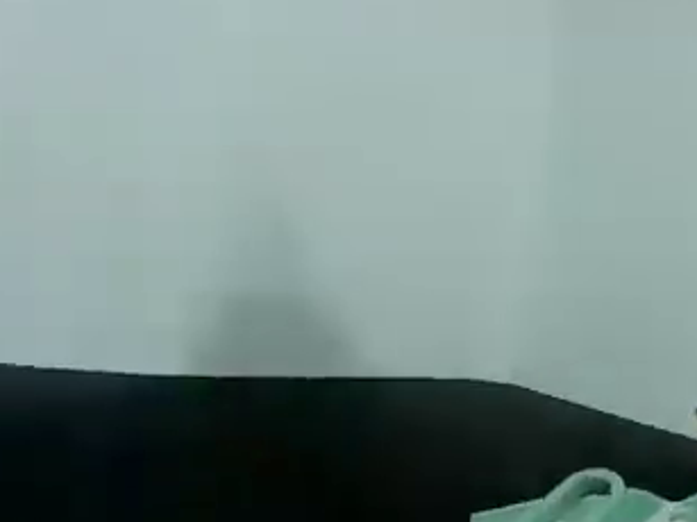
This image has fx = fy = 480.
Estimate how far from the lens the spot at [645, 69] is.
69.8 centimetres or so.
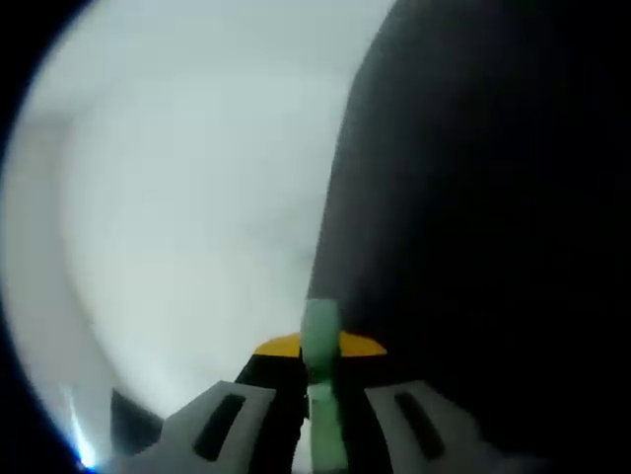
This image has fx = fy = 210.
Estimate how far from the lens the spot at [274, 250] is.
64.5 centimetres or so.
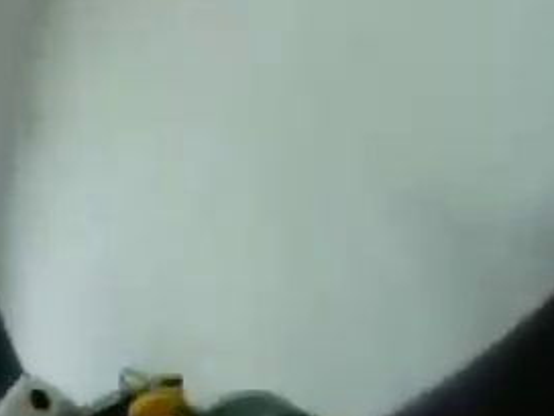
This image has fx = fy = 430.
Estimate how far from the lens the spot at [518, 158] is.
52.7 centimetres or so.
